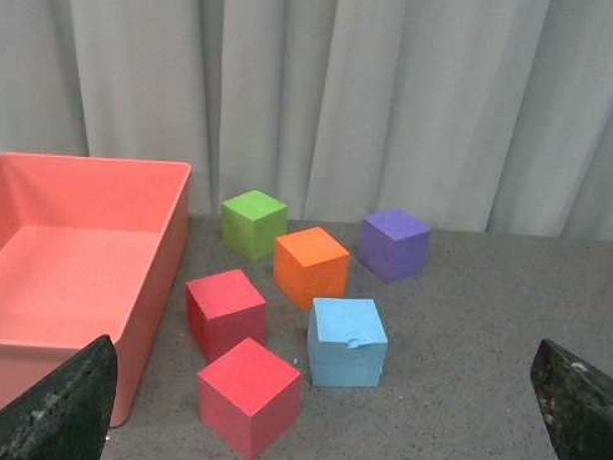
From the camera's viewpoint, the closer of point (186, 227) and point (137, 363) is point (137, 363).
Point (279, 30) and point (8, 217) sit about 0.409 metres from each other.
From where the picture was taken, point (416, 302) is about 0.585 metres away.
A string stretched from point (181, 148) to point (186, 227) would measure 0.117 metres.
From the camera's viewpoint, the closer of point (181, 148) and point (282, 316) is point (282, 316).
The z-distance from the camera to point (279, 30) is 0.598 metres.
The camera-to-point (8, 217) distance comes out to 0.607 metres.
